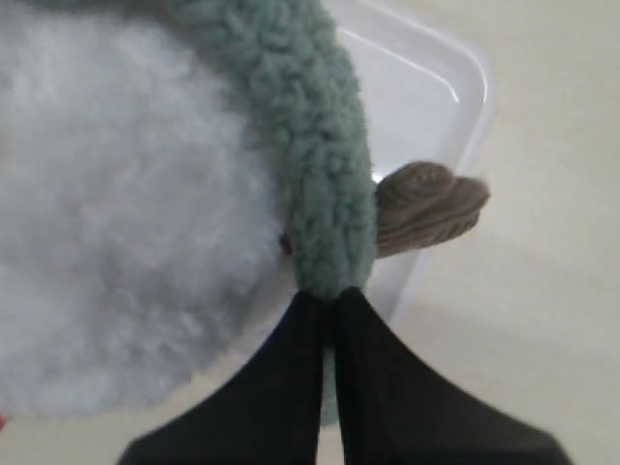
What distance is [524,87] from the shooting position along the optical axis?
257mm

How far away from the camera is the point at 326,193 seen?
0.372ft

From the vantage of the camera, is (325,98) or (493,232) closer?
(325,98)

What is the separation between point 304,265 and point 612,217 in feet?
0.741

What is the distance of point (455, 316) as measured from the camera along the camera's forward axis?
26.6 centimetres

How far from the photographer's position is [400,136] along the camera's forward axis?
0.255m

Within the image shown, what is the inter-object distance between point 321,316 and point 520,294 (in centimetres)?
19.5

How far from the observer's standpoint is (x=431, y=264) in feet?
0.860

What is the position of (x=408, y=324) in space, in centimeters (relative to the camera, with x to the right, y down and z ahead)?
(5.5, 6.1, 26.4)

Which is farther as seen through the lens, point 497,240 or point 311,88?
point 497,240

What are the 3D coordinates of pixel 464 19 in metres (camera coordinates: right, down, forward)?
(0.081, -0.101, 0.252)

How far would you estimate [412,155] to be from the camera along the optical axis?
0.257m

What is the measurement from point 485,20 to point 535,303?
0.156 metres

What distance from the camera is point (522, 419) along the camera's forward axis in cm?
27.3

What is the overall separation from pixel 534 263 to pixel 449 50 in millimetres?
125

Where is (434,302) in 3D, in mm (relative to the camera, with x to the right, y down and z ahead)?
(69, 49, 264)

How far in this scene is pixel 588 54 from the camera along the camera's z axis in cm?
25.8

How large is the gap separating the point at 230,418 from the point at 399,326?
213mm

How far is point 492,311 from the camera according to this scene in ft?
0.875

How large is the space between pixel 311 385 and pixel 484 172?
0.211 m

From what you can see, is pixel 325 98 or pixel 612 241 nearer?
pixel 325 98
